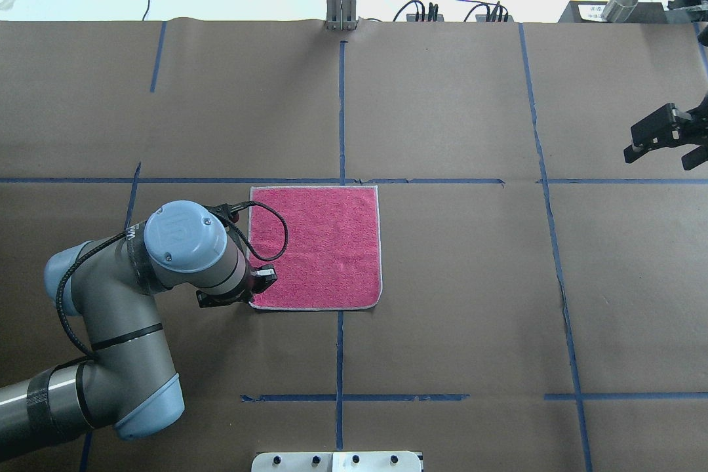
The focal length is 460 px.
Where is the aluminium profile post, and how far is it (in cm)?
(340, 15), 99.2 cm
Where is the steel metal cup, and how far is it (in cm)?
(615, 10), 107.7 cm
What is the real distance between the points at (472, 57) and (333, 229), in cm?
51.0
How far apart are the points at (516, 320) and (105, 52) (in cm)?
101.2
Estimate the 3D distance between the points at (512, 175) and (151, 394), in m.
0.73
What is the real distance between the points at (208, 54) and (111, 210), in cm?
40.0
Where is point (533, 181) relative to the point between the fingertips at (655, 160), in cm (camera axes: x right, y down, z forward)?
-6.5, -0.1, 26.3
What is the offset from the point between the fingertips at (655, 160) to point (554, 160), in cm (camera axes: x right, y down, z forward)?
-1.5, -4.7, 28.3
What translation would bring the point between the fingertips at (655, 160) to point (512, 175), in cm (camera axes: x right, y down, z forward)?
-10.4, -1.5, 26.9
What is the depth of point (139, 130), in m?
0.93
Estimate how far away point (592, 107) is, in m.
0.97
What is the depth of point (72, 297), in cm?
48.9
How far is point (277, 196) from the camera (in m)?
0.88
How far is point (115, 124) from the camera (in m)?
0.94
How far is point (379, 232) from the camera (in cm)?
85.7
